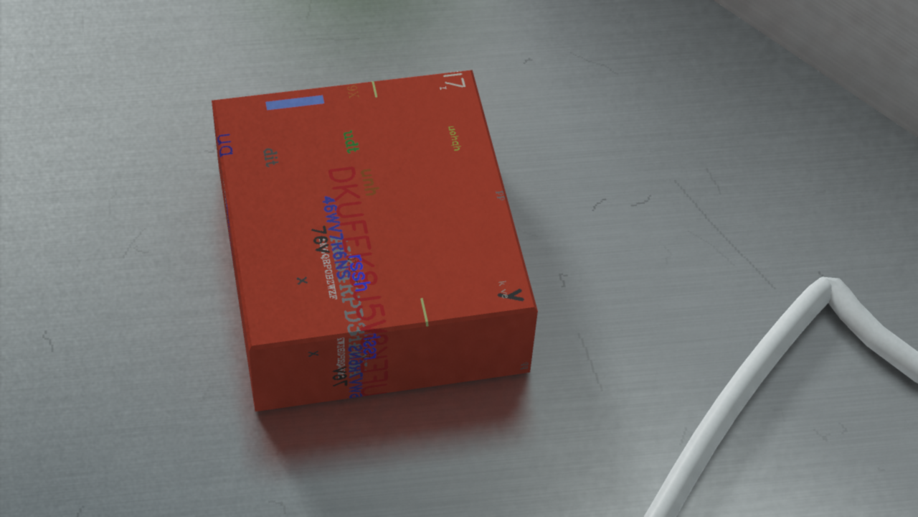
1. Q: distance between the box at (371, 240) and pixel (765, 355)? Round it. Reply in plain English.
0.11 metres
2. what is distance between pixel (781, 470) and pixel (423, 411)
Round it. Reply in plain English.
roughly 0.09 metres
3. Tell me how far into the scene the box at (371, 240) sits, measured from the camera. Round it. Reply in plain English.
Somewhere near 0.45 metres.
